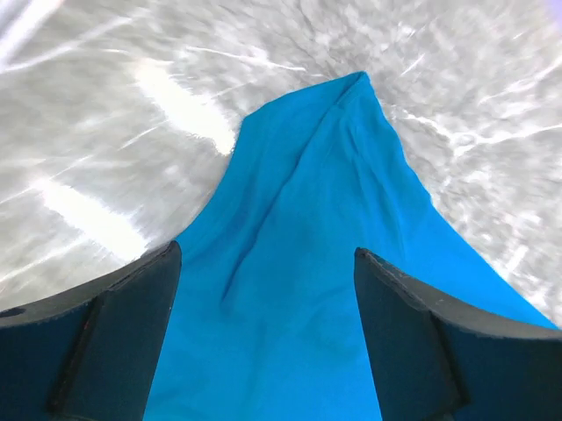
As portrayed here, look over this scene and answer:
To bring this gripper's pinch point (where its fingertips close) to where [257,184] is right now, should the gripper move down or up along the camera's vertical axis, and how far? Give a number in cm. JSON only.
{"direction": "up", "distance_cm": 4.1}

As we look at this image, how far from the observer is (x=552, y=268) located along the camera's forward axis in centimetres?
38.8

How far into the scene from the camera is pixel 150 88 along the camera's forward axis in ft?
0.853

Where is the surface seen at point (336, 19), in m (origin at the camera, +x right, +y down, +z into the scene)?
(0.047, -0.160, 0.282)

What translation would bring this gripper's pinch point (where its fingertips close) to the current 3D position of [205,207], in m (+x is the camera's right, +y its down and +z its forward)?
(-0.056, -0.022, 0.136)

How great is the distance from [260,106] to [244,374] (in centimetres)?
24.2

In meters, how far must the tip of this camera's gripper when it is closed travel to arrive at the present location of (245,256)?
0.154

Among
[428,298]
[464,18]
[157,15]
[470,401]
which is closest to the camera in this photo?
[470,401]

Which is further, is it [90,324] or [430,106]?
[430,106]

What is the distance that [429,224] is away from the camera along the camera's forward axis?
0.336m

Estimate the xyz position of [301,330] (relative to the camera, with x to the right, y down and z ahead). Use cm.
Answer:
(2.1, 11.1, 32.3)

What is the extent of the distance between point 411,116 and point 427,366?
0.282 meters

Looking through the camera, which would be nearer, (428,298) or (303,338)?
(428,298)

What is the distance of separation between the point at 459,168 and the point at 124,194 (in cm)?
30.8

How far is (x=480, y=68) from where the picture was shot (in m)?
0.321

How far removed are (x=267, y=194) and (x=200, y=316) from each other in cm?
12.2

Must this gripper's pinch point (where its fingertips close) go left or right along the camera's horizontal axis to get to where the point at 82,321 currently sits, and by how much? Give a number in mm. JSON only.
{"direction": "left", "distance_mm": 39}

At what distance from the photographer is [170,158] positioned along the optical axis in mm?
273

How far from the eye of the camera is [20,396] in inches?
2.46

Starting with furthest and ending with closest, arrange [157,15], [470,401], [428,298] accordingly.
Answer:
1. [157,15]
2. [428,298]
3. [470,401]

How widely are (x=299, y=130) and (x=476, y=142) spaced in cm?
18.3

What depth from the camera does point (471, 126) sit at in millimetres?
330

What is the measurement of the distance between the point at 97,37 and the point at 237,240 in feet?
0.610

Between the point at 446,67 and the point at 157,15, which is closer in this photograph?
the point at 157,15

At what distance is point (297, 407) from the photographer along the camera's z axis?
0.340 m

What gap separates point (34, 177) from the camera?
0.253 m

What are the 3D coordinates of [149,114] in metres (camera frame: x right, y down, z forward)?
(-0.100, -0.076, 0.263)
